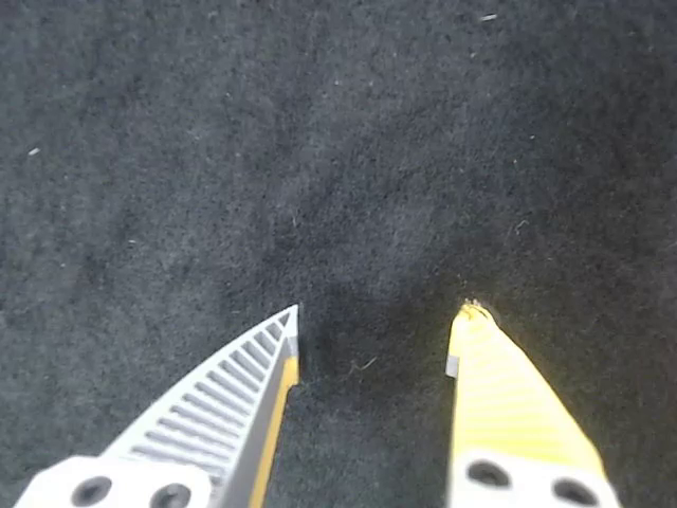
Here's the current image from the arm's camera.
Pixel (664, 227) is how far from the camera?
Approximately 13 centimeters.
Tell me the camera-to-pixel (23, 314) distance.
Approximately 14 centimeters.
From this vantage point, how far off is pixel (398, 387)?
Approximately 14 centimeters.
